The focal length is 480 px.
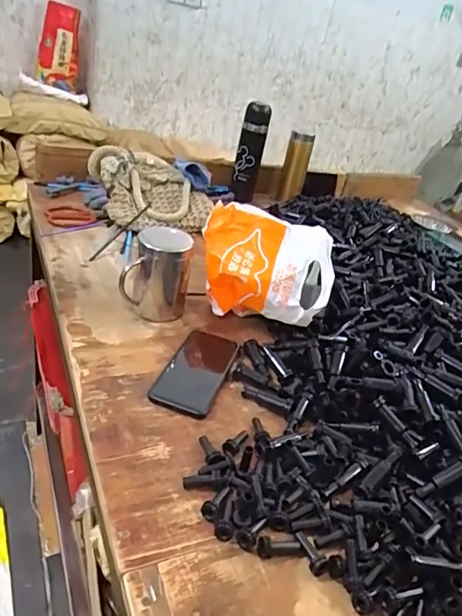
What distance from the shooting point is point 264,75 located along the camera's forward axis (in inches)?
100.47

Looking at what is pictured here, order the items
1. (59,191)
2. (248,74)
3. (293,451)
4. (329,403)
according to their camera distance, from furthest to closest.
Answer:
(248,74) > (59,191) > (329,403) > (293,451)

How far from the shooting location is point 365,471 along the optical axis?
1.678ft

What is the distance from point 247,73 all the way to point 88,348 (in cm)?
230.1

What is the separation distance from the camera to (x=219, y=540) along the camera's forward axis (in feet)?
1.422

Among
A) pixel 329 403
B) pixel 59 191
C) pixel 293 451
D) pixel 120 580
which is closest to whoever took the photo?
pixel 120 580

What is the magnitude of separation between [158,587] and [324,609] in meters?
0.140

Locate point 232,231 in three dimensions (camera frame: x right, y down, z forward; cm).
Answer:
(0.3, -11.1, 69.6)

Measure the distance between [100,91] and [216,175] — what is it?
1535 millimetres

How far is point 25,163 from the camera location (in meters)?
2.105

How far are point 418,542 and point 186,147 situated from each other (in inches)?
95.43

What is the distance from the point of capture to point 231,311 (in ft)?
2.422

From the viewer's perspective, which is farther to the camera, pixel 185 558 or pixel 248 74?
pixel 248 74

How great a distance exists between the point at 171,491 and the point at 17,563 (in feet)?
2.892

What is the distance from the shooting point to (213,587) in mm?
400

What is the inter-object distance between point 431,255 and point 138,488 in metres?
0.721

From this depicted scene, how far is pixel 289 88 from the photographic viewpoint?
263.8 centimetres

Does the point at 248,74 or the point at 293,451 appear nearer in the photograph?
the point at 293,451

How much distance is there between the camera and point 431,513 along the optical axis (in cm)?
48.3

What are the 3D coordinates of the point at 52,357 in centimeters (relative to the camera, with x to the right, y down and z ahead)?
(-40.6, 11.2, 109.5)

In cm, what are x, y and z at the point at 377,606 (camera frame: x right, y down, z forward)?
(12.4, 25.2, 40.4)

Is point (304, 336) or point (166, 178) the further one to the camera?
point (166, 178)

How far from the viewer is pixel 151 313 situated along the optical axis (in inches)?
27.92
